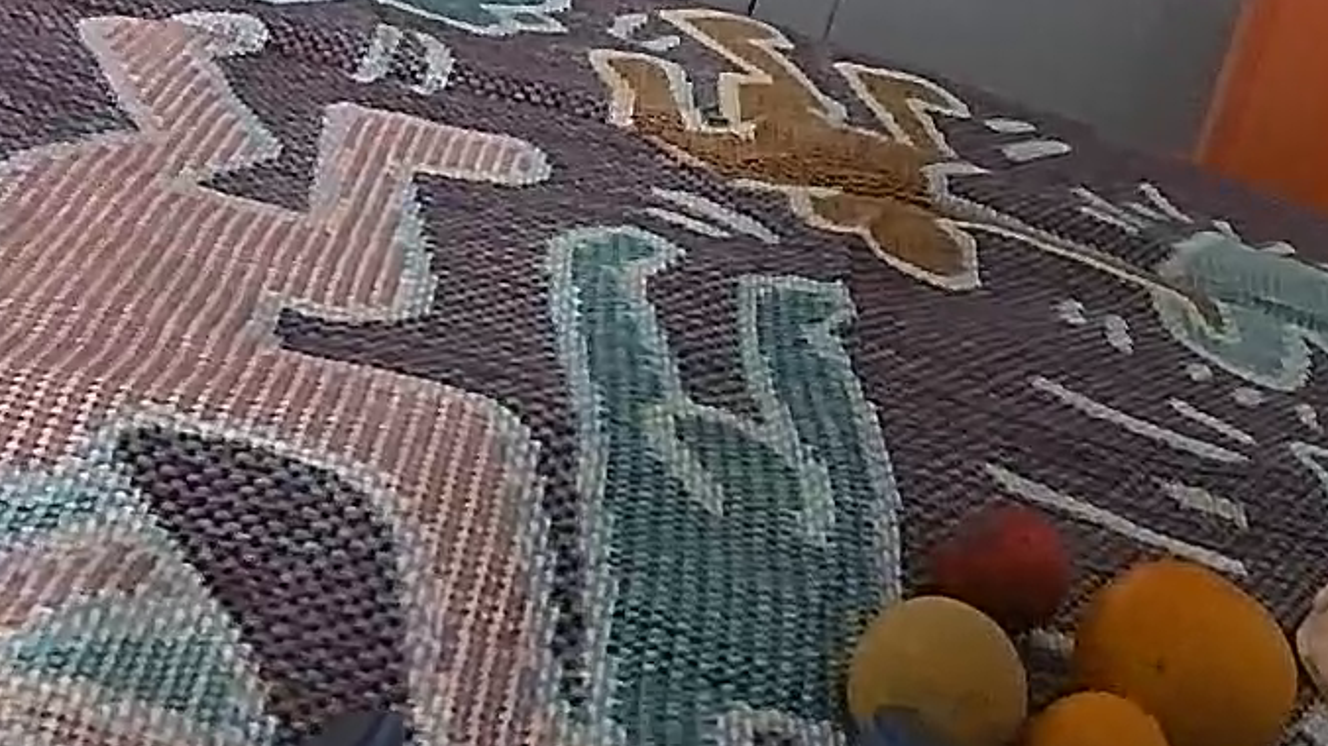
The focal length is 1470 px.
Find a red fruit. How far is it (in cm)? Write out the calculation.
Position in the image: (1008, 564)
Edge pixels: (948, 534), (1067, 592)
Apparent size = sqrt((1067 - 948)^2 + (592 - 534)^2) = 132 px
Real size: about 2.2 cm
Distance = focal length * real size / apparent size = 1470 * 2.2 / 132 = 24.5 cm
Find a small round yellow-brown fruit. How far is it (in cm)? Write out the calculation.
Position in the image: (943, 660)
Edge pixels: (857, 642), (1025, 704)
Apparent size = sqrt((1025 - 857)^2 + (704 - 642)^2) = 179 px
Real size: about 2.7 cm
Distance = focal length * real size / apparent size = 1470 * 2.7 / 179 = 22.2 cm
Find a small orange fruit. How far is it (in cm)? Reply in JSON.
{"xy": [1097, 741], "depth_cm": 20.1}
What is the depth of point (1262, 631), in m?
0.220
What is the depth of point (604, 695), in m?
0.209
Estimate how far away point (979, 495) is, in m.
0.283
